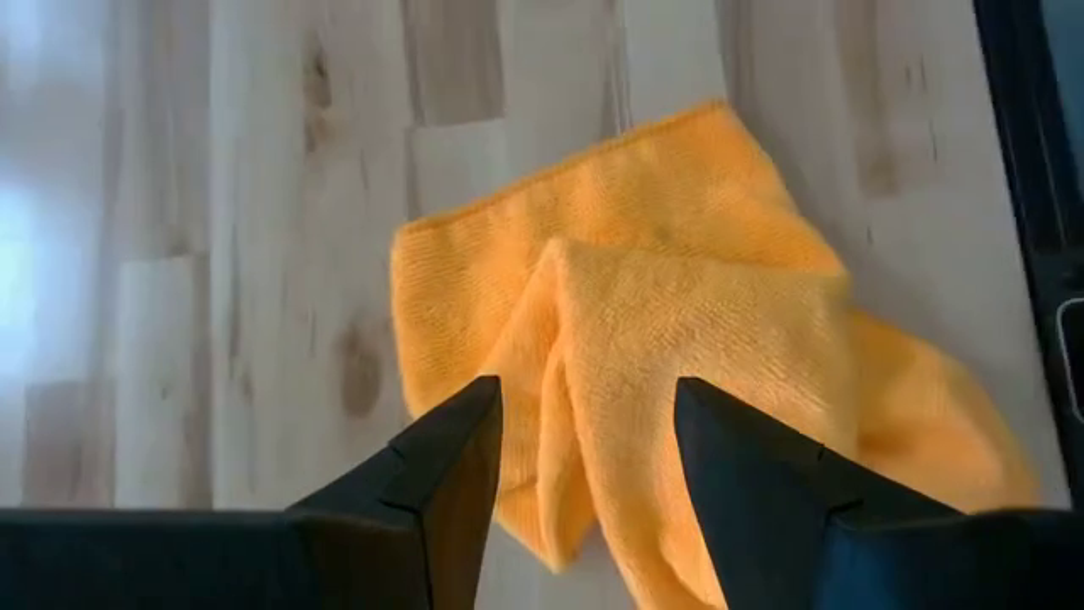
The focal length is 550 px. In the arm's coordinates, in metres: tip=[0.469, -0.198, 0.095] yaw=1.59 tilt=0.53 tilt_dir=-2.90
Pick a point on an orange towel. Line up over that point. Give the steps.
Orange towel: at (634, 273)
Going straight down, the gripper lands at: (605, 403)
Gap right in the picture ~ 0.010 m
Gap up in the picture ~ 0.040 m
Picture right, in the arm's axes = (cos(yaw), sin(yaw)) = (cos(1.59), sin(1.59)) = (-0.019, 1.000)
Picture up, in the arm's axes = (-sin(yaw), cos(yaw)) = (-1.000, -0.019)
Move = gap right * picture right + gap up * picture up = 0.010 * (-0.019, 1.000) + 0.040 * (-1.000, -0.019) = (-0.040, 0.009) m
Target = tip + move = (0.469, -0.198) + (-0.040, 0.009) = (0.429, -0.189) m
Distance to move = sqrt((-0.040)**2 + 0.009**2) = 0.041 m
Already lined up (within 0.02 m)? 0.041 >= 0.02, so no
